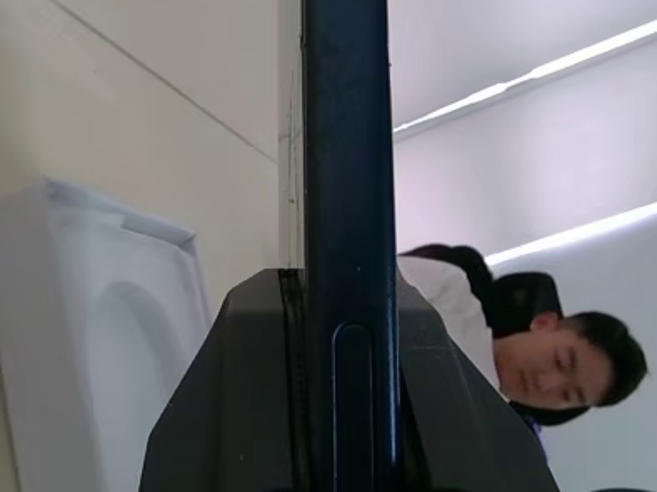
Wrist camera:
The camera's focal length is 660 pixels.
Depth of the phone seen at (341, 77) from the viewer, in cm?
7 cm.
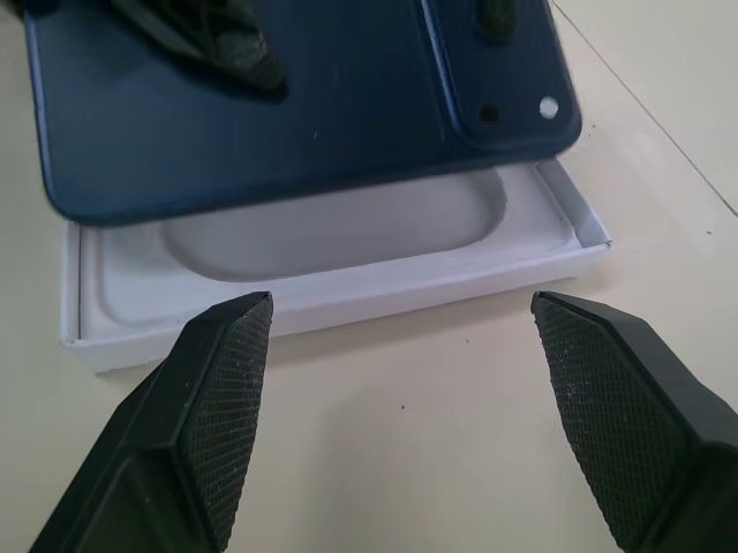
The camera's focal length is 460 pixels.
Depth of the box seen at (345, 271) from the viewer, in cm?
17 cm.
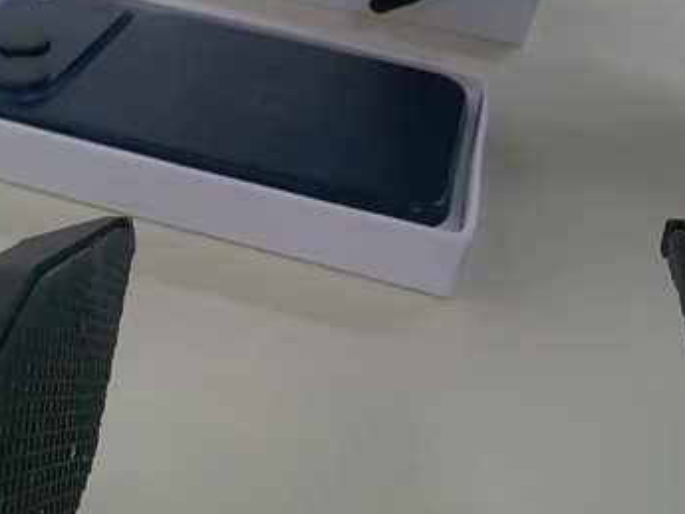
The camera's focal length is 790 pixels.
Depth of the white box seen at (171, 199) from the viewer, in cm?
21 cm.
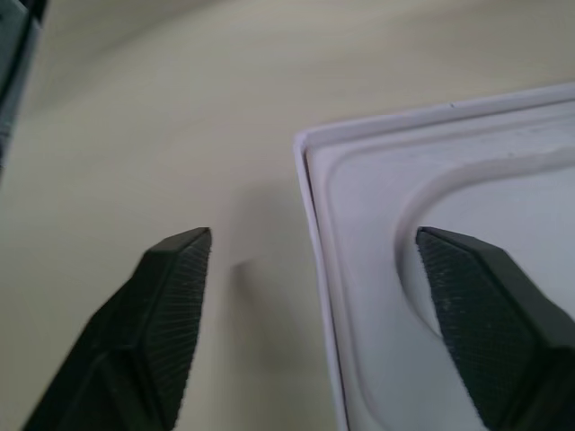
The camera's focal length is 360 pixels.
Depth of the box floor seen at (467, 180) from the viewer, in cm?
12 cm.
